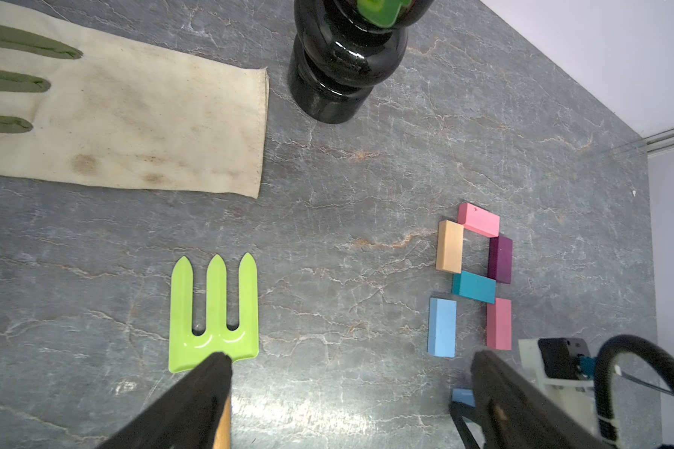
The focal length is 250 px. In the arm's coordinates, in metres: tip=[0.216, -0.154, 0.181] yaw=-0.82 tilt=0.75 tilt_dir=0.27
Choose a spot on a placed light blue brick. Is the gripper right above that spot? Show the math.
Placed light blue brick: at (442, 327)
Where the gripper would land: (276, 307)
Offset right in the picture ≈ 0.187 m
Offset up in the picture ≈ -0.028 m
Picture right, in the arm's axes = (cos(yaw), sin(yaw)) = (cos(-0.82), sin(-0.82)) = (0.682, -0.731)
Picture up, in the arm's axes = (-sin(yaw), cos(yaw)) = (0.731, 0.682)
Move = offset right * picture right + offset up * picture up = 0.187 * (0.682, -0.731) + (-0.028) * (0.731, 0.682) = (0.107, -0.156) m
Goal = tip + move = (0.216, -0.154) + (0.107, -0.156) = (0.323, -0.310) m
Length of the move = sqrt(0.107^2 + (-0.156)^2) = 0.189 m
Lined up (within 0.02 m)? 0.189 >= 0.02, so no
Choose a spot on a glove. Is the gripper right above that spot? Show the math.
Glove: at (138, 117)
Where the gripper would land: (276, 307)
Offset right in the picture ≈ -0.126 m
Offset up in the picture ≈ 0.157 m
Picture right, in the arm's axes = (cos(yaw), sin(yaw)) = (cos(-0.82), sin(-0.82)) = (0.682, -0.731)
Picture up, in the arm's axes = (-sin(yaw), cos(yaw)) = (0.731, 0.682)
Move = offset right * picture right + offset up * picture up = -0.126 * (0.682, -0.731) + 0.157 * (0.731, 0.682) = (0.029, 0.199) m
Goal = tip + move = (0.216, -0.154) + (0.029, 0.199) = (0.245, 0.045) m
Length of the move = sqrt(0.029^2 + 0.199^2) = 0.201 m
Lined up (within 0.02 m)? 0.201 >= 0.02, so no
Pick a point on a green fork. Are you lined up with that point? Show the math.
Green fork: at (214, 315)
Where the gripper would land: (276, 307)
Offset right in the picture ≈ -0.054 m
Offset up in the picture ≈ -0.004 m
Picture right, in the arm's axes = (cos(yaw), sin(yaw)) = (cos(-0.82), sin(-0.82)) = (0.682, -0.731)
Picture up, in the arm's axes = (-sin(yaw), cos(yaw)) = (0.731, 0.682)
Move = offset right * picture right + offset up * picture up = -0.054 * (0.682, -0.731) + (-0.004) * (0.731, 0.682) = (-0.040, 0.037) m
Goal = tip + move = (0.216, -0.154) + (-0.040, 0.037) = (0.176, -0.117) m
Length of the move = sqrt((-0.040)^2 + 0.037^2) = 0.054 m
Lined up (within 0.02 m)? 0.054 >= 0.02, so no
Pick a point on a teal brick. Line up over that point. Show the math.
Teal brick: at (474, 286)
Where the gripper would land: (276, 307)
Offset right in the picture ≈ 0.243 m
Offset up in the picture ≈ 0.013 m
Picture right, in the arm's axes = (cos(yaw), sin(yaw)) = (cos(-0.82), sin(-0.82)) = (0.682, -0.731)
Picture up, in the arm's axes = (-sin(yaw), cos(yaw)) = (0.731, 0.682)
Move = offset right * picture right + offset up * picture up = 0.243 * (0.682, -0.731) + 0.013 * (0.731, 0.682) = (0.175, -0.169) m
Goal = tip + move = (0.216, -0.154) + (0.175, -0.169) = (0.391, -0.323) m
Length of the move = sqrt(0.175^2 + (-0.169)^2) = 0.243 m
Lined up before moving (within 0.02 m)? 0.243 >= 0.02, so no
